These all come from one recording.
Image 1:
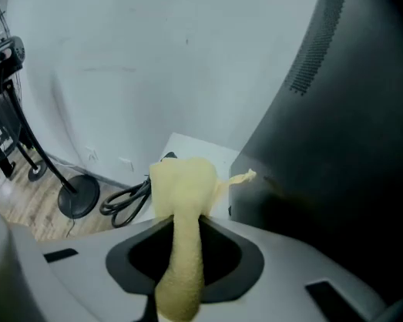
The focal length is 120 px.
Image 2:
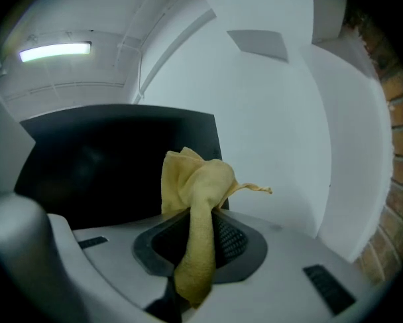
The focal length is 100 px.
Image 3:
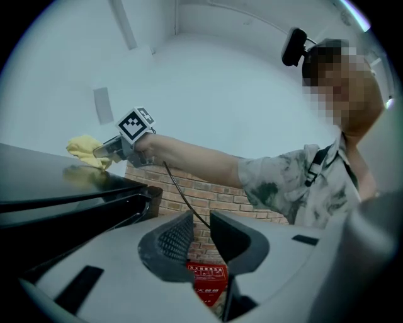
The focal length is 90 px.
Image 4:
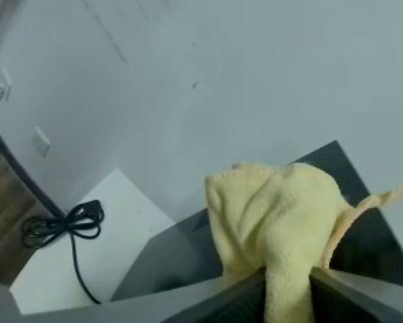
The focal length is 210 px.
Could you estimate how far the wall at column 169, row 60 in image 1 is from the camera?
Estimated at 285mm.
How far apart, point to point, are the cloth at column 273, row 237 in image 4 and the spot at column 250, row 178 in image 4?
The distance is about 43mm.
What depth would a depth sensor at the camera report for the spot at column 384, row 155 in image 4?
Somewhere near 427mm.
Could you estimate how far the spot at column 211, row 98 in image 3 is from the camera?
553mm, roughly.
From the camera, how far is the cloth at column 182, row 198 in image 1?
105mm or so.
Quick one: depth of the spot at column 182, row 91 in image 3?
It's roughly 541mm from the lens.
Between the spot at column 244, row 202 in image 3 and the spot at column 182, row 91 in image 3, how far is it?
911mm
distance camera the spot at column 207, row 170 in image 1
I'd say 127mm.
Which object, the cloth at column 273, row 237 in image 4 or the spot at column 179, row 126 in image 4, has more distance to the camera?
It's the spot at column 179, row 126 in image 4.
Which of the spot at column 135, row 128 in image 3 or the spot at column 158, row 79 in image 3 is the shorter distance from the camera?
The spot at column 135, row 128 in image 3 sits closer.
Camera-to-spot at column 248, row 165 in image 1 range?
About 200mm.
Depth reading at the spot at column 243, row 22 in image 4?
Maybe 420mm.
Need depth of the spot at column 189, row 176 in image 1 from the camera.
About 117mm from the camera.
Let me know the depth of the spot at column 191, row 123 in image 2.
The camera is 158mm from the spot at column 191, row 123 in image 2.
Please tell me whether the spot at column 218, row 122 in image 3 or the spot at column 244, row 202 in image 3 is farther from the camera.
The spot at column 244, row 202 in image 3 is deeper.
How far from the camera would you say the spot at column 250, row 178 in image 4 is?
Close to 132mm.
